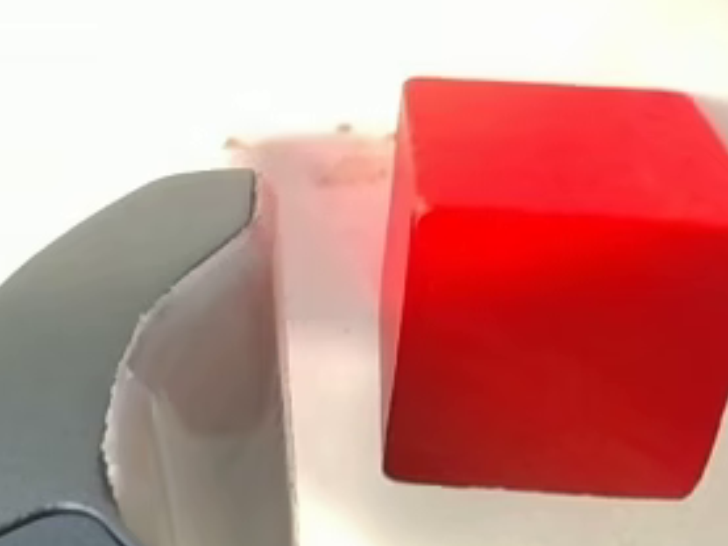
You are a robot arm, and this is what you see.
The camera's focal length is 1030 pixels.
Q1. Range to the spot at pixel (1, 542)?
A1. About 7.1 centimetres.

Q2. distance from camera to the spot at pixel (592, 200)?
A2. About 11.2 centimetres.

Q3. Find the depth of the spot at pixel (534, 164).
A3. About 11.9 centimetres.

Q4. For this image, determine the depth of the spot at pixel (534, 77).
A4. About 14.6 centimetres.

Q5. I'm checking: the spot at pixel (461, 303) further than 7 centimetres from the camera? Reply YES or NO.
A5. YES.

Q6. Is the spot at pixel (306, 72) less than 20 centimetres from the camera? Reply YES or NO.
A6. YES.

